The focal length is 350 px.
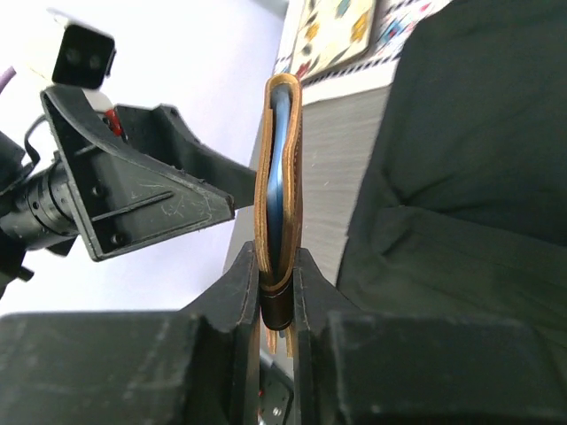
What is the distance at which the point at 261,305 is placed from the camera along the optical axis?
117mm

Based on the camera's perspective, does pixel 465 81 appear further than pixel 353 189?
No

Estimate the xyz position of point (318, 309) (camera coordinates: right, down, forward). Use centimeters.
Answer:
(0.8, 2.3, 8.1)

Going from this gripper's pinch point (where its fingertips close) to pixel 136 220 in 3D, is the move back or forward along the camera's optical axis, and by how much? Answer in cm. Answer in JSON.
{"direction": "forward", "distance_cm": 5.0}

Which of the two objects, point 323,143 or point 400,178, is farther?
point 323,143

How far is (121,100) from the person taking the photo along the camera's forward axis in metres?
0.684

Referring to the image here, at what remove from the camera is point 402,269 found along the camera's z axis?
265 mm

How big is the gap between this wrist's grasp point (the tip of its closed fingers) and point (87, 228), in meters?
0.117

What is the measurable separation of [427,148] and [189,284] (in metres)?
0.656

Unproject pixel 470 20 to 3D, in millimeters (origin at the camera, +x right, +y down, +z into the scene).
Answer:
(139, -143, 257)

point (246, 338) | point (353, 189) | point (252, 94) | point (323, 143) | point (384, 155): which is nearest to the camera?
point (246, 338)

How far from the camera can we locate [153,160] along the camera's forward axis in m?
0.197

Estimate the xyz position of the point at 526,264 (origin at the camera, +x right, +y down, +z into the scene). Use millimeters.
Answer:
(136, 29, 193)

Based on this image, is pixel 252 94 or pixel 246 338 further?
pixel 252 94

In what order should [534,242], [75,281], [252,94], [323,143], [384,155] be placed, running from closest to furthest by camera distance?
[534,242] < [384,155] < [323,143] < [75,281] < [252,94]

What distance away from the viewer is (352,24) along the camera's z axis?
0.540 meters

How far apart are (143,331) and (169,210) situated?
170mm

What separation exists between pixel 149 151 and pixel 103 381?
251 millimetres

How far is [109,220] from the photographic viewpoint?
200 mm

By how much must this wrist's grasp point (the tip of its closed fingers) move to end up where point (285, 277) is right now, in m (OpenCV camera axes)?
(0.003, 0.004, -0.033)

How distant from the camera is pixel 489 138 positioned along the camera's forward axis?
0.239 meters

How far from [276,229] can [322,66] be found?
52.5cm

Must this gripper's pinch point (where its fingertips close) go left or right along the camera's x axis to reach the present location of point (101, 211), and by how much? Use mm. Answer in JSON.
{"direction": "left", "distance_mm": 102}

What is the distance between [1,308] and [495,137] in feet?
2.644

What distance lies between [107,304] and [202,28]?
0.620 meters

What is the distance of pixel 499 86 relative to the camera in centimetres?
23.8

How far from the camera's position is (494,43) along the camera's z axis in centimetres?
24.3
